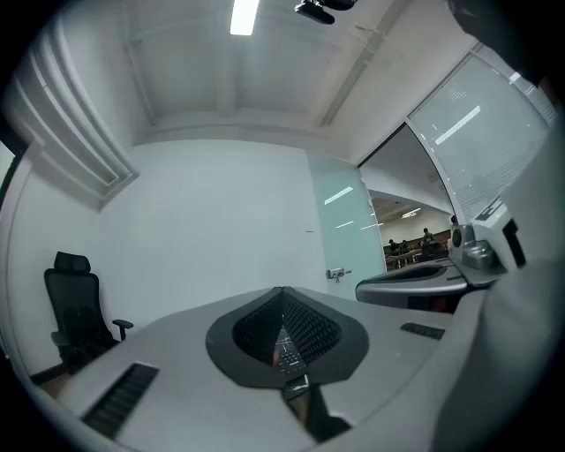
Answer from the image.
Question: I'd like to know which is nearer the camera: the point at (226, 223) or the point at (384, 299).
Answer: The point at (384, 299).

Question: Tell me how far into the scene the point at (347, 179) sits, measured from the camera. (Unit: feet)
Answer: 5.5 feet.

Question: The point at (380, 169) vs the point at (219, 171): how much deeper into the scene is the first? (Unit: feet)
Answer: 3.3 feet.

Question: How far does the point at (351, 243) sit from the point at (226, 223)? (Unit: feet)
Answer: 4.3 feet.

